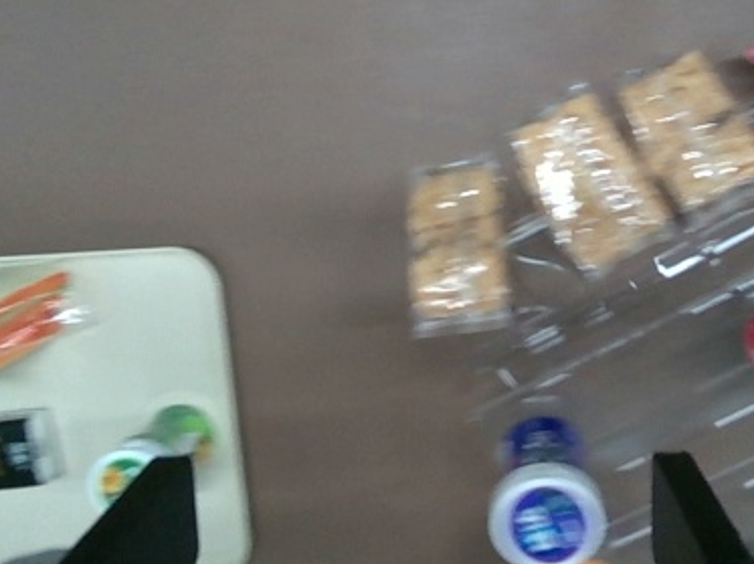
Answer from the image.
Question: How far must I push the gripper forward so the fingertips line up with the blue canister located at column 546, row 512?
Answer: 234 mm

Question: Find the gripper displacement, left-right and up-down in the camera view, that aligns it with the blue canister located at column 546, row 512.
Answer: 43 mm right / 145 mm down

